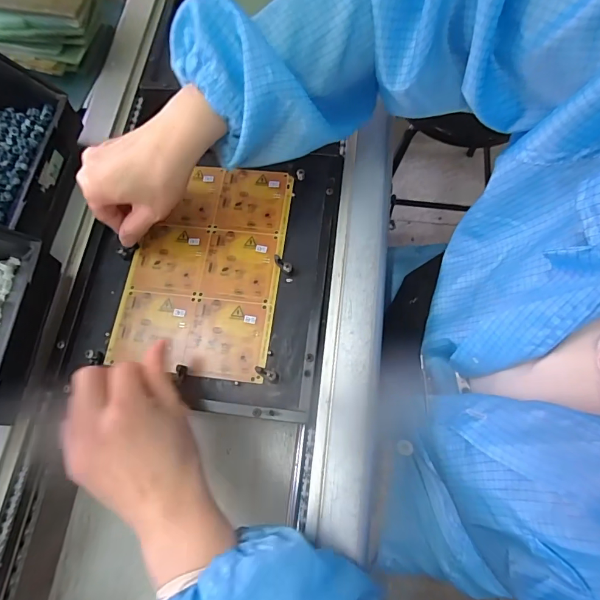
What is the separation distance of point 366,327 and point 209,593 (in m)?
0.215

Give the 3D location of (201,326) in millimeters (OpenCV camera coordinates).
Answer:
(-89, 24, 358)

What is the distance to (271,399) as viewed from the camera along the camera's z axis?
0.338 metres

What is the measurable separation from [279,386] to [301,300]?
7.9cm

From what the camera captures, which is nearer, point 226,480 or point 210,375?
point 210,375

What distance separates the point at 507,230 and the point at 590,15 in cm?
14.1

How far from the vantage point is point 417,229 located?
1.209 meters

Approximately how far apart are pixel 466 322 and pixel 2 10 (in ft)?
1.769

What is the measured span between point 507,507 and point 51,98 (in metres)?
0.494

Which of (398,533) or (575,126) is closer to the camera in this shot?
(575,126)

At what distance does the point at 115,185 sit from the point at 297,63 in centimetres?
16.1

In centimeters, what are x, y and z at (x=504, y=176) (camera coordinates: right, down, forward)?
(14.1, -8.5, 27.4)

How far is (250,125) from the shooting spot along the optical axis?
28.5 centimetres

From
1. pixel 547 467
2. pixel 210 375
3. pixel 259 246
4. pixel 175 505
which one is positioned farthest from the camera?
pixel 259 246

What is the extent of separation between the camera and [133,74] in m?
0.453

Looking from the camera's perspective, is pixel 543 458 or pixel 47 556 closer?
pixel 543 458

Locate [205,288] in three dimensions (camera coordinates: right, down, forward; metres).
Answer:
(-0.089, -0.011, 0.371)

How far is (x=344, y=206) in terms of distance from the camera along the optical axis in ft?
1.289

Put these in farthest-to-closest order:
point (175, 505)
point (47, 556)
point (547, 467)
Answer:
point (47, 556)
point (175, 505)
point (547, 467)

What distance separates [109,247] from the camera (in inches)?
15.20

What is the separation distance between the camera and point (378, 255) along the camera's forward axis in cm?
36.5

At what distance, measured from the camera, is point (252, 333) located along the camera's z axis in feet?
1.163

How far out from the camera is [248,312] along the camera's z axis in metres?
0.361
